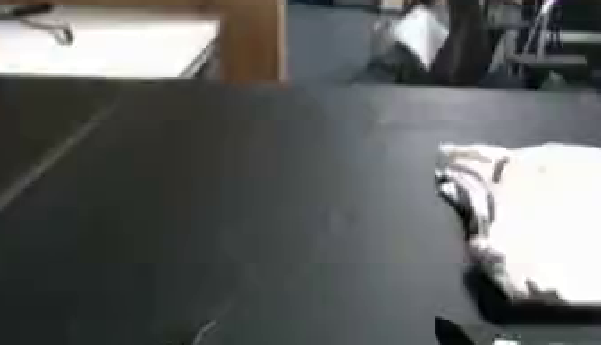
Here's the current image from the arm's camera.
Estimate the camera's range to the point at x=410, y=195.
A) 0.22 m
B) 0.10 m
C) 0.48 m
D) 1.02 m
Answer: C
The point at x=322, y=52 to the point at x=410, y=195, how far?
A) 0.88 m
B) 1.94 m
C) 9.34 m
D) 4.26 m
Answer: D
Based on this photo, what's the distance between the point at x=448, y=100 and the point at x=122, y=108?
A) 1.13 m
B) 0.38 m
C) 1.96 m
D) 0.66 m
Answer: B
The point at x=217, y=206 and the point at x=480, y=81: which is further from the camera?
A) the point at x=480, y=81
B) the point at x=217, y=206
Answer: A
In this picture, how far from the camera is the point at x=448, y=100?
A) 0.37 m
B) 0.71 m
Answer: B
Which is nearer in depth, the point at x=322, y=52 or the point at x=122, y=108?
A) the point at x=122, y=108
B) the point at x=322, y=52
Answer: A
